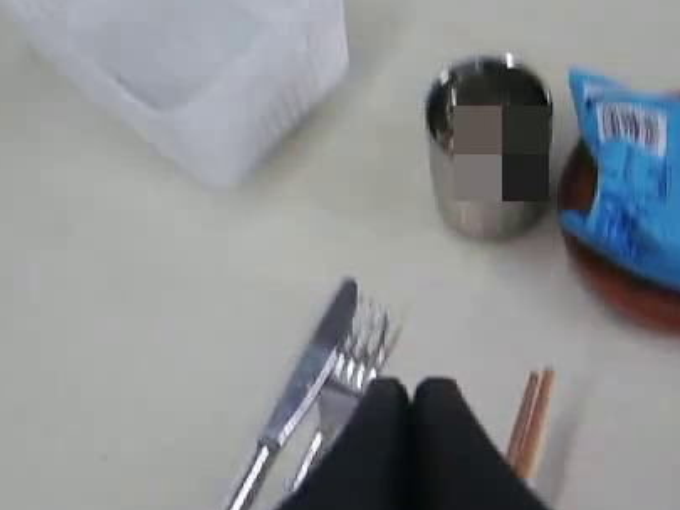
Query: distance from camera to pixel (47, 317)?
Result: 0.511 m
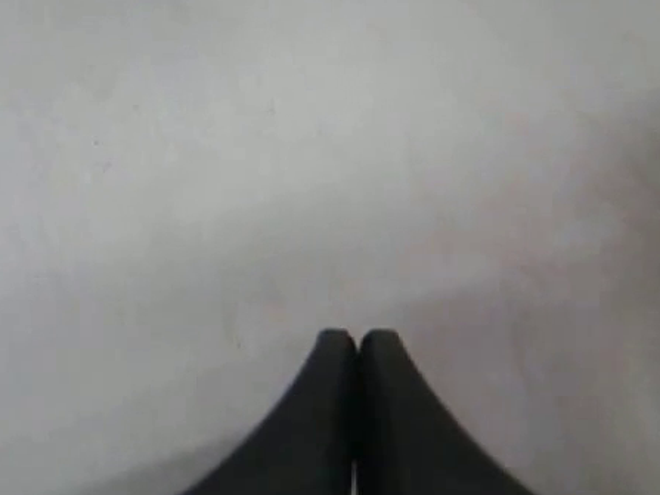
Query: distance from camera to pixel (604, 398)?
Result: 0.157 m
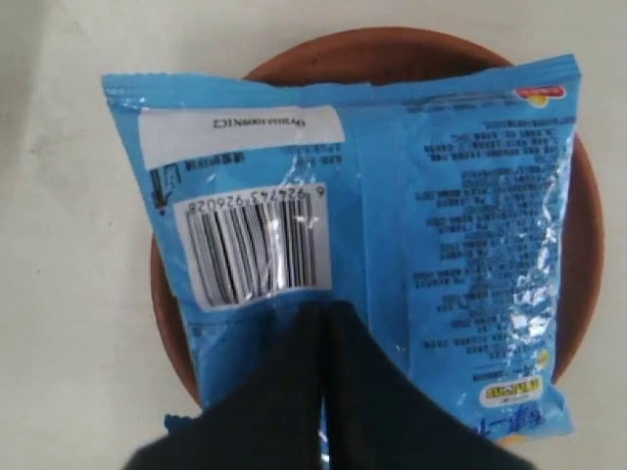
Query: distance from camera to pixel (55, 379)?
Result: 0.168 m
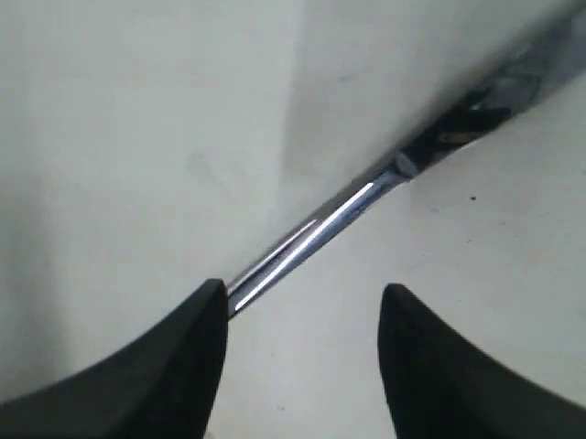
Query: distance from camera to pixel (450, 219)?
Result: 0.159 m
